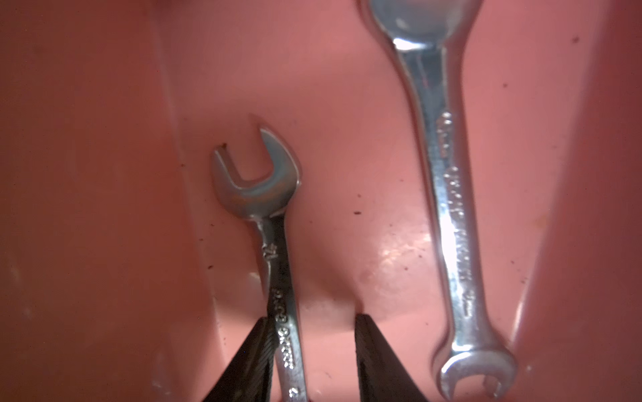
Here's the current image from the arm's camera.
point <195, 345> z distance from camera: 98 millimeters
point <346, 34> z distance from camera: 69 millimeters
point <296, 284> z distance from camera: 97 millimeters
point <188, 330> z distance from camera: 94 millimeters
